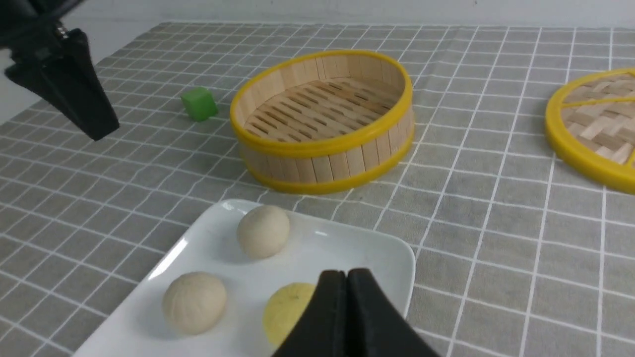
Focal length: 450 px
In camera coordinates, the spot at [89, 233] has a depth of 53.2cm.
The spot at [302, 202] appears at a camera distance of 50.2cm.
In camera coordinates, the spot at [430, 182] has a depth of 49.0cm.
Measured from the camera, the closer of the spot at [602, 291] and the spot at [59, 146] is the spot at [602, 291].
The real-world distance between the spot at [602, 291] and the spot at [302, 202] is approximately 29.2cm.
